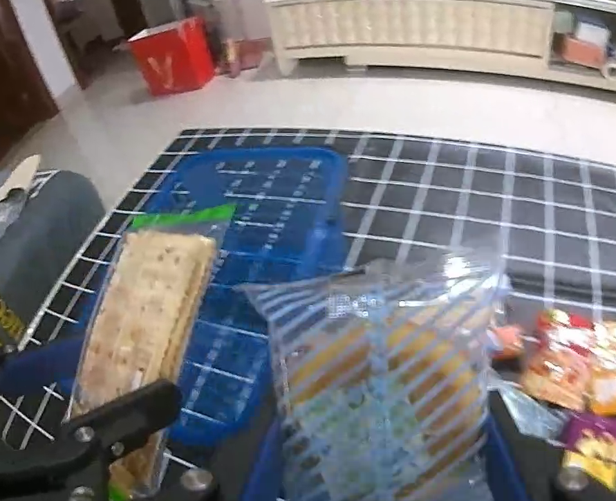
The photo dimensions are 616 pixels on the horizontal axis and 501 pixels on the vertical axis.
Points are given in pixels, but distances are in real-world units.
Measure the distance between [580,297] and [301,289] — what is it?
0.332 metres

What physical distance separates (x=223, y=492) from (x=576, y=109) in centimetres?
168.2

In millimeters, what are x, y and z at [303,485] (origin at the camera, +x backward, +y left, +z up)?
(-98, 3, -61)

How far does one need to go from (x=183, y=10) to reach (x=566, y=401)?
2.340 meters

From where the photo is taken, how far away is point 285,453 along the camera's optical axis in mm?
100

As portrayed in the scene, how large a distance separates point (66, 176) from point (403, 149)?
0.739m

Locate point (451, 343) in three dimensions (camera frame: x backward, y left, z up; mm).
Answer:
(-96, -35, -22)

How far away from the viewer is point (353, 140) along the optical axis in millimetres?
561

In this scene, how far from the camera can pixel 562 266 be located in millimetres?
354

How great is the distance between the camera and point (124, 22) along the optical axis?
2.771 metres

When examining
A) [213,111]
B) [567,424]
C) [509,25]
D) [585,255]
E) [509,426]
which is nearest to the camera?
[509,426]

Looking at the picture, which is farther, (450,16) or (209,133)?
(450,16)

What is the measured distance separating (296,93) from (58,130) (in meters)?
1.582

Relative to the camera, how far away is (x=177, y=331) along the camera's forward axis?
6.12 inches

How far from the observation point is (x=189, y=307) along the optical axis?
16.2 centimetres

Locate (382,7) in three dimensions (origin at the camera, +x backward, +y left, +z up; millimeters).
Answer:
(-1400, -242, 929)

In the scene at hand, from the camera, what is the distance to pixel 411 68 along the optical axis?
1.655 meters

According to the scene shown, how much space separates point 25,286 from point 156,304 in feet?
2.353

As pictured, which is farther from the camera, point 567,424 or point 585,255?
point 585,255

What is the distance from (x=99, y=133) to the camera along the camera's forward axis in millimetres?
1927

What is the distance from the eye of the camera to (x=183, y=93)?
1.963 m

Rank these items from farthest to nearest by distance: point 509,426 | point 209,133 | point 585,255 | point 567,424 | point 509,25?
point 509,25 → point 209,133 → point 585,255 → point 567,424 → point 509,426

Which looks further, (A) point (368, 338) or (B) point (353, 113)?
(B) point (353, 113)
